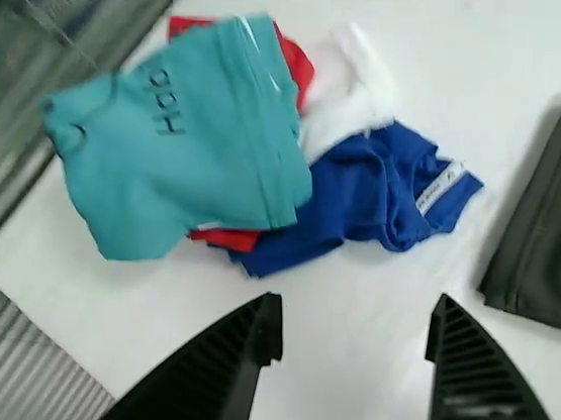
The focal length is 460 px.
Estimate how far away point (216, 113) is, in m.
0.31
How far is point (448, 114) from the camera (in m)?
0.35
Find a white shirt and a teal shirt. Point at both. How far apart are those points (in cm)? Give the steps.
White shirt: at (350, 86), depth ≈ 35.4 cm
Teal shirt: at (181, 131), depth ≈ 30.6 cm
Difference in the image plane ≈ 12.7 cm
Depth difference = 35.4 - 30.6 = 4.8 cm
Total distance = √(difference in the image plane² + depth difference²) = √(12.7² + 4.8²) = 13.6 cm
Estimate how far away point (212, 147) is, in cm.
30.6
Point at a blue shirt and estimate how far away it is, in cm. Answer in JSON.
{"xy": [363, 202], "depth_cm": 31.6}
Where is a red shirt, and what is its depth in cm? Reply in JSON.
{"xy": [293, 63], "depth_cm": 35.9}
